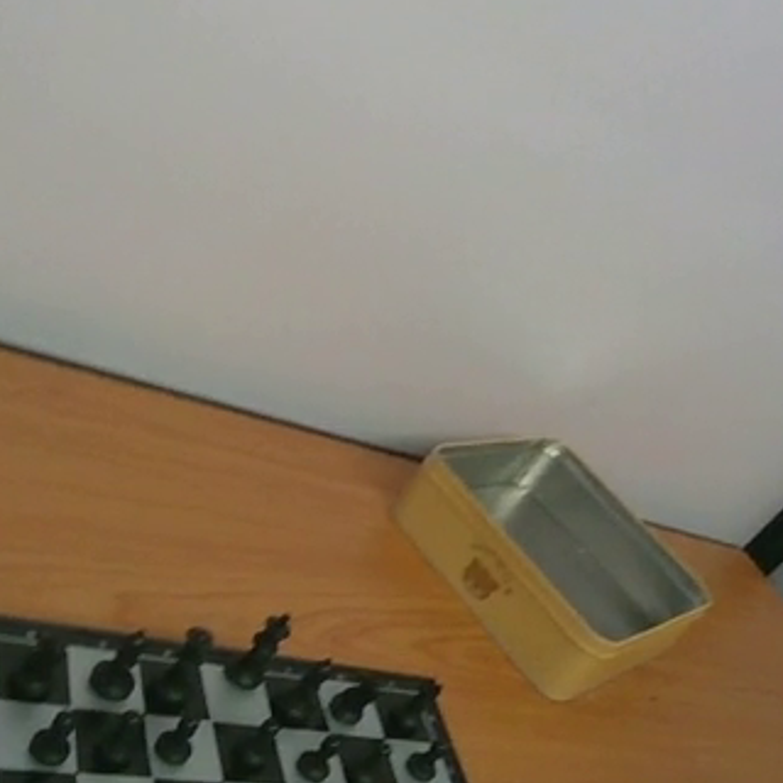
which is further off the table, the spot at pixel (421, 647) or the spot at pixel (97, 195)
The spot at pixel (97, 195)

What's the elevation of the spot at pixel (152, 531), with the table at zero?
0 inches

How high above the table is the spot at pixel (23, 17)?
7 inches

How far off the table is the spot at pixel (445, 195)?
7 inches

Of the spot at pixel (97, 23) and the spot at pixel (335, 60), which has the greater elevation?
The spot at pixel (335, 60)

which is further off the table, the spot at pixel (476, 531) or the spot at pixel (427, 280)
The spot at pixel (427, 280)

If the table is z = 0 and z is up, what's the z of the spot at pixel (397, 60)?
10 inches

